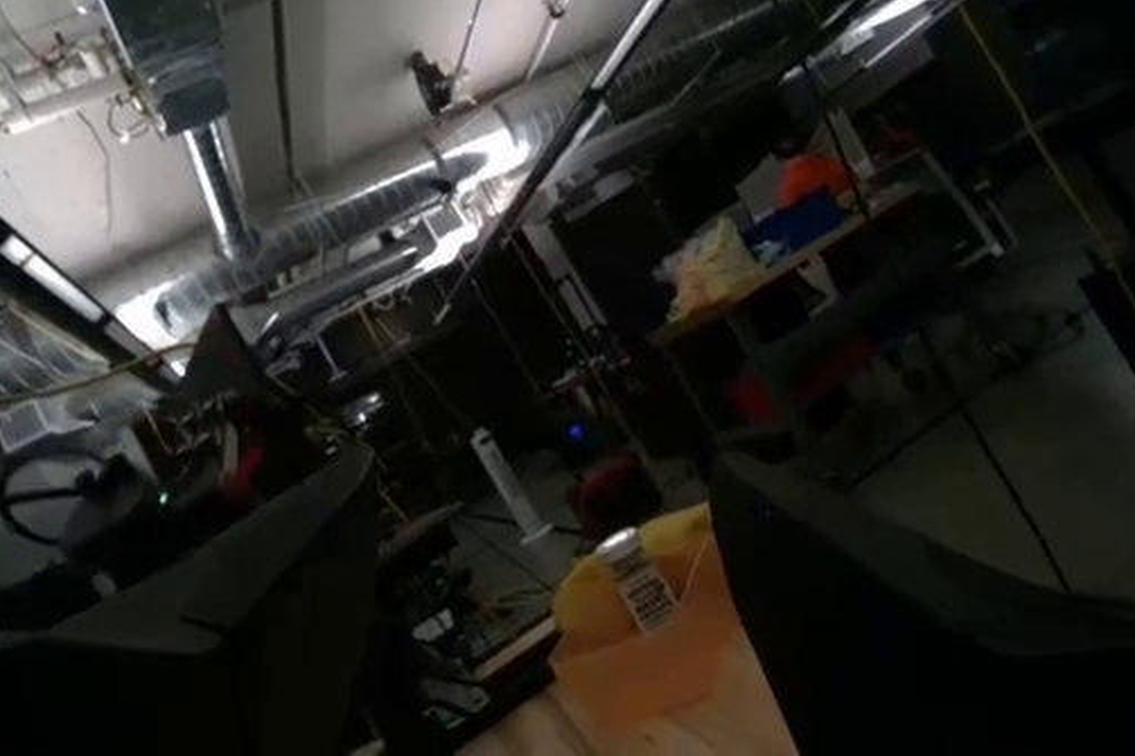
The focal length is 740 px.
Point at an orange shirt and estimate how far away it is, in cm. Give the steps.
Location: (815, 172)
Endpoints: (781, 183), (848, 169)
Apparent size = sqrt((848 - 781)^2 + (183 - 169)^2) = 68 px
Real size: about 31.6 cm
Distance from the camera = focal length * real size / apparent size = 740 * 31.6 / 68 = 343.9 cm
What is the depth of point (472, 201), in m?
5.577
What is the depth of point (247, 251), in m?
4.477
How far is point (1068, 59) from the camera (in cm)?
249.1
